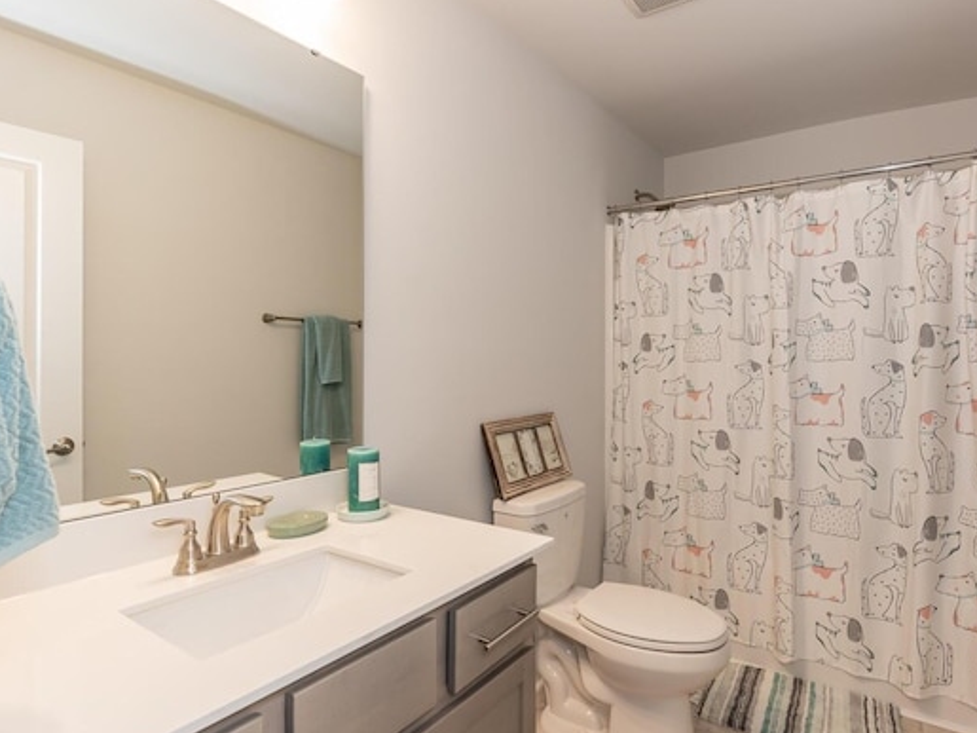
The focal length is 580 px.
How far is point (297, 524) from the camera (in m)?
1.269
